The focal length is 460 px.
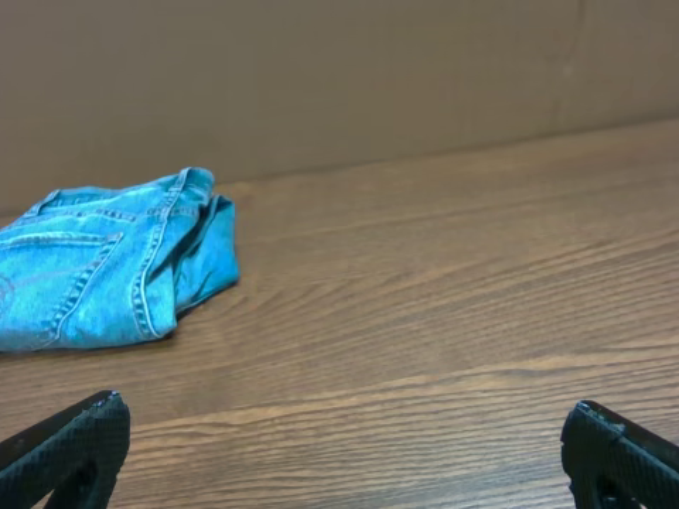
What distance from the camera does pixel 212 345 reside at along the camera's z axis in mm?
358

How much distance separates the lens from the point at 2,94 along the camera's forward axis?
530 mm

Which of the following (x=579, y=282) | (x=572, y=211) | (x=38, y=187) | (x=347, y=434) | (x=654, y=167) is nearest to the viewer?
(x=347, y=434)

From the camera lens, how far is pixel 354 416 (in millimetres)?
289

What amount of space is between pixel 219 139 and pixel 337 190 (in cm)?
16.4

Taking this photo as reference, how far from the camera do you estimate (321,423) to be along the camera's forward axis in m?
0.288

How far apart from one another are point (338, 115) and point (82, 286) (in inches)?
13.93

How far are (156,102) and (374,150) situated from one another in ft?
0.904

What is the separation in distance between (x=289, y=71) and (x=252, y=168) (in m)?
0.137

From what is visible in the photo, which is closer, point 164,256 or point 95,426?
point 95,426

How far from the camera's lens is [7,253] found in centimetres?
41.9

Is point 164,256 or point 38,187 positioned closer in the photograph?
point 164,256

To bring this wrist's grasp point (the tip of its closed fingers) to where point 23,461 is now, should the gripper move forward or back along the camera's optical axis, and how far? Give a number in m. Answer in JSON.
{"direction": "back", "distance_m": 0.028}

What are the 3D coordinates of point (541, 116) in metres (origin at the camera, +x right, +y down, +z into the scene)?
(0.271, -0.185, 0.608)

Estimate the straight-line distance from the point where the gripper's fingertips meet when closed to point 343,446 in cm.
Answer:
19.5

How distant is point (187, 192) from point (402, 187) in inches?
9.60

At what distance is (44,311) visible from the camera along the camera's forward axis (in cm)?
36.0

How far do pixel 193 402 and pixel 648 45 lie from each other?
26.02 inches

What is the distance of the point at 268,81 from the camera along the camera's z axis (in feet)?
1.796

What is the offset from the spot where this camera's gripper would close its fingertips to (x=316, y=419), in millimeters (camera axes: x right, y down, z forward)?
(-16, 71, 196)

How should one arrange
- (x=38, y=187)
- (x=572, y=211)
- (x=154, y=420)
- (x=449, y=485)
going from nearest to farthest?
(x=449, y=485) < (x=154, y=420) < (x=572, y=211) < (x=38, y=187)

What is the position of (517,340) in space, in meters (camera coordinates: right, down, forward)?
(0.127, 0.061, 0.326)

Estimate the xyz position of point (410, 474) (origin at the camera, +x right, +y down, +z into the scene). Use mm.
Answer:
(40, 122, 252)

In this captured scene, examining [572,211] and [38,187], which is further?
[38,187]

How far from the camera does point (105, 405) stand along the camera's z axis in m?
0.089

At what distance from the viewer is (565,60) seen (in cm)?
56.6

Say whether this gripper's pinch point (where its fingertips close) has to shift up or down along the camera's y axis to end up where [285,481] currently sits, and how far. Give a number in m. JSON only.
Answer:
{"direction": "down", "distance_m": 0.094}
